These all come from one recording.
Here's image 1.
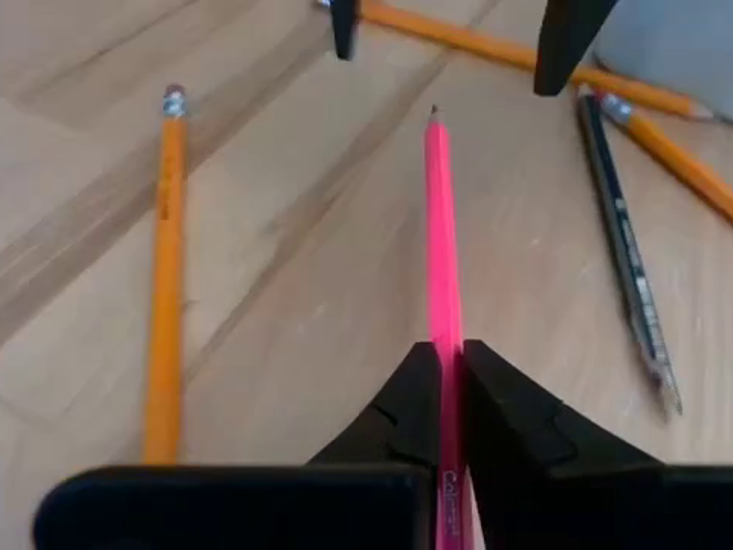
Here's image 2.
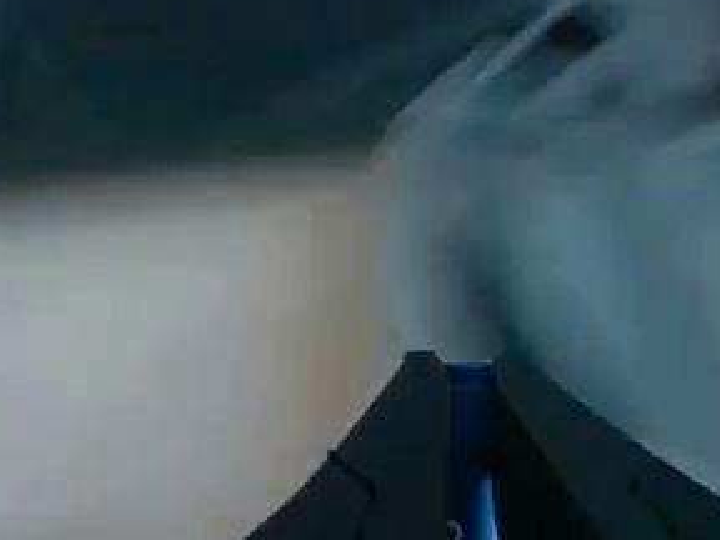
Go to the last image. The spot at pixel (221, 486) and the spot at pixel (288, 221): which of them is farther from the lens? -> spot at pixel (288, 221)
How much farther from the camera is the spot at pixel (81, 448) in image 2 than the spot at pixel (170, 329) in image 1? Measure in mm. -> 152
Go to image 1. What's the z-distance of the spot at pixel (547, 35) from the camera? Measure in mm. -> 122
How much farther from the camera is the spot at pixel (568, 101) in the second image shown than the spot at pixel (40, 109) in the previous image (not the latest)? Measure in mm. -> 161
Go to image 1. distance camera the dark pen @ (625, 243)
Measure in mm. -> 155
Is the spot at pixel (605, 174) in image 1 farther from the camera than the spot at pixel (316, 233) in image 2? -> No.
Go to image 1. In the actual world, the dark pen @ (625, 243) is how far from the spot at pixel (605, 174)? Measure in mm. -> 32
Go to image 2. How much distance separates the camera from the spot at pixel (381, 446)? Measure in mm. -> 78
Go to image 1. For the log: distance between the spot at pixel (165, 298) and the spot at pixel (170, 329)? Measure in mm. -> 10
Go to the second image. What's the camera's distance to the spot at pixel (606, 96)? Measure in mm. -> 349
